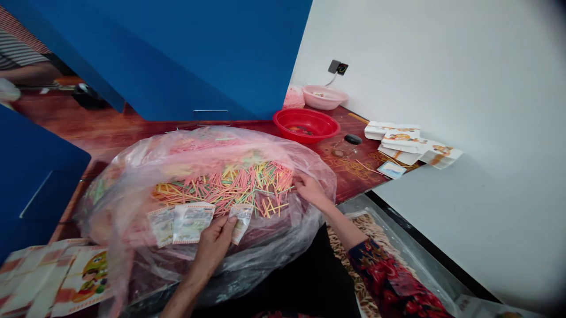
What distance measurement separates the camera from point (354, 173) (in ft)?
1.825

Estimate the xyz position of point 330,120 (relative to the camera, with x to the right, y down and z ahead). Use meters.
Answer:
(0.252, -0.246, 0.676)

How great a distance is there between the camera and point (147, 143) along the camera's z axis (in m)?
0.403

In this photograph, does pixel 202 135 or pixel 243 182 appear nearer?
pixel 243 182

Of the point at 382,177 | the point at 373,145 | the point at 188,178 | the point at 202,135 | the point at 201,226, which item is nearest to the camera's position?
the point at 201,226

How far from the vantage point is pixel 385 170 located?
1.910 ft

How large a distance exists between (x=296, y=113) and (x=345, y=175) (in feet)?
1.506

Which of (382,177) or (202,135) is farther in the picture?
(382,177)

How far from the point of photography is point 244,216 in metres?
0.310

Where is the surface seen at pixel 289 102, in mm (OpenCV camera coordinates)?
(61, -415, 767)

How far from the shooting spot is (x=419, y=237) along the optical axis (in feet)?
3.374

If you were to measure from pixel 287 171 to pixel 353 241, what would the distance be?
27.8 cm

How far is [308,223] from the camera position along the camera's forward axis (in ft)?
1.155

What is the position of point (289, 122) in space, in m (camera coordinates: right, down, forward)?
(0.056, -0.251, 0.718)

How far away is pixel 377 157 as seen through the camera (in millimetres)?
656

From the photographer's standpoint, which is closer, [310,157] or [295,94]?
[310,157]

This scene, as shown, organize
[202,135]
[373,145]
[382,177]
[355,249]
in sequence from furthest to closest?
[373,145], [382,177], [202,135], [355,249]

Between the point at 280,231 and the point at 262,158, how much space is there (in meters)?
0.275

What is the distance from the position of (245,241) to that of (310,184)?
0.786ft

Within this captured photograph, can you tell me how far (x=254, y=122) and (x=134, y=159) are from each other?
1.656 ft

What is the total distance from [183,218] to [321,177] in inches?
16.11

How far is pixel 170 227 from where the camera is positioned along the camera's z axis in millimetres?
319

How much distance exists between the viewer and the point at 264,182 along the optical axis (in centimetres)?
44.8
